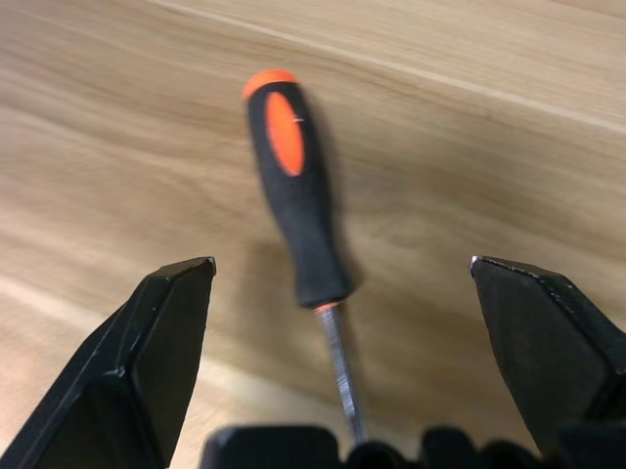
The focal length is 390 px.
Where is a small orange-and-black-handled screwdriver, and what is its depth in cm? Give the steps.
Position in the image: (291, 191)
Edges: (271, 72), (347, 418)
Span in the image = √((347 − 271)² + (418 − 72)²) = 354 px
Real span ≈ 12.1 cm
Depth = focal length × real span / span in the image = 390 × 12.1 / 354 = 13.3 cm
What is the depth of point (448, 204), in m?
0.144
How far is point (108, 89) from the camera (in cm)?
16.2
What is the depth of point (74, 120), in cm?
15.6
